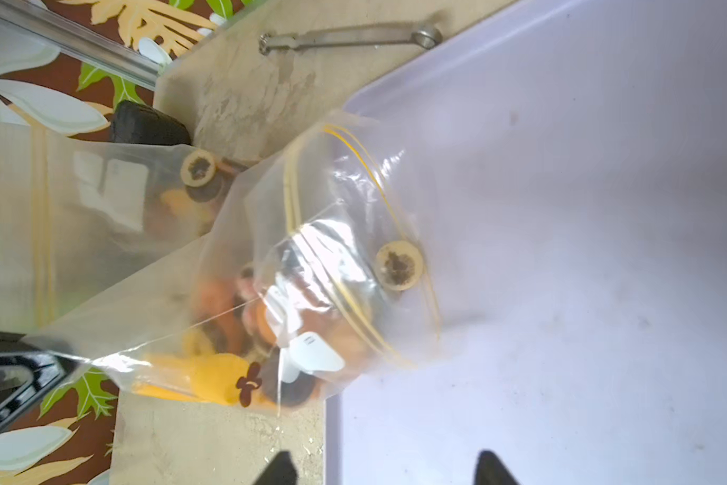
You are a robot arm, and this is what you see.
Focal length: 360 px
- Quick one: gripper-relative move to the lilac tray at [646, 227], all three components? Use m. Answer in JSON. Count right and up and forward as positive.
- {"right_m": 0.113, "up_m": 0.034, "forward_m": 0.084}
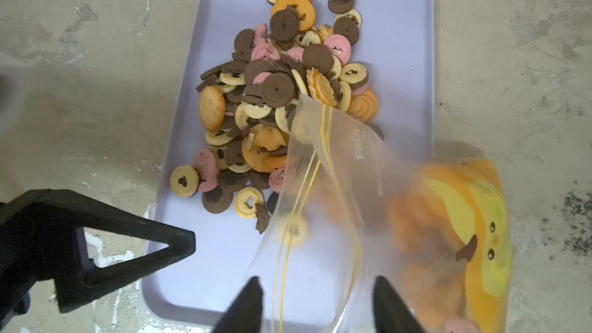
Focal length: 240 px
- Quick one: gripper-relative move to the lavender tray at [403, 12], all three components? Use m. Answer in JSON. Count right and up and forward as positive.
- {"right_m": 0.096, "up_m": 0.098, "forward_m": 0.253}
